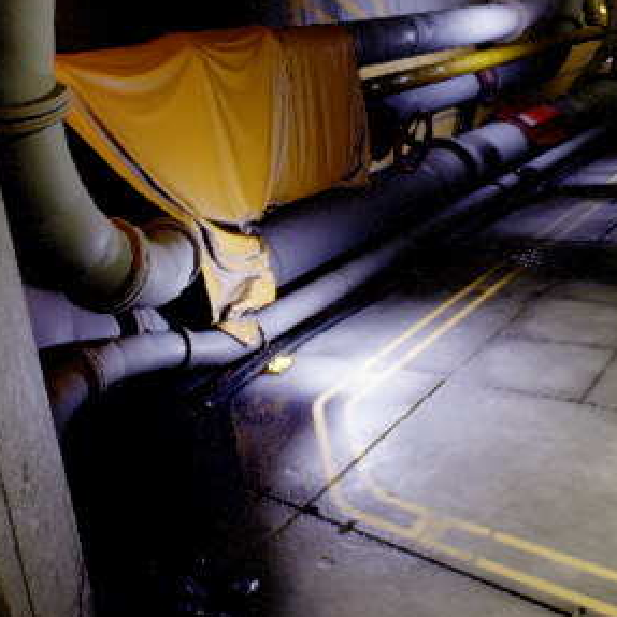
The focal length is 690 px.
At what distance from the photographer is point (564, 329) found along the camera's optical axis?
201 inches

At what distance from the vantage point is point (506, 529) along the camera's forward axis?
129 inches

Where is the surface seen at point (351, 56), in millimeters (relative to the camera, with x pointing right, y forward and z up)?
(408, 6559, 2488)

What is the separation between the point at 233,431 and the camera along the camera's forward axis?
170 inches

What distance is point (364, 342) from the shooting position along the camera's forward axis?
17.4 feet

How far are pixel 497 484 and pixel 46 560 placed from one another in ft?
7.22

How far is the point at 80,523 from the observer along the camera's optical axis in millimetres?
3612

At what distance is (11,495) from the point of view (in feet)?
5.86

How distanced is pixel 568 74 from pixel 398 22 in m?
8.91

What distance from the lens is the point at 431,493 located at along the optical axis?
140 inches

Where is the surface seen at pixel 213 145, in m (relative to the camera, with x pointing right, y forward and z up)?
(-0.73, 5.10, 1.27)

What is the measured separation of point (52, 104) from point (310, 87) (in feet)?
13.5

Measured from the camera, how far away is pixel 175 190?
4730mm

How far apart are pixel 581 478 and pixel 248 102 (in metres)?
3.50

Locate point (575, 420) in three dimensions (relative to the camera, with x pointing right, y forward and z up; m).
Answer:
(1.33, 4.03, -0.52)

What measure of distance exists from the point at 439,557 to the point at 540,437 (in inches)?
41.2

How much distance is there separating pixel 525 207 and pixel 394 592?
20.5ft

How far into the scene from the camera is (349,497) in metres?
3.60
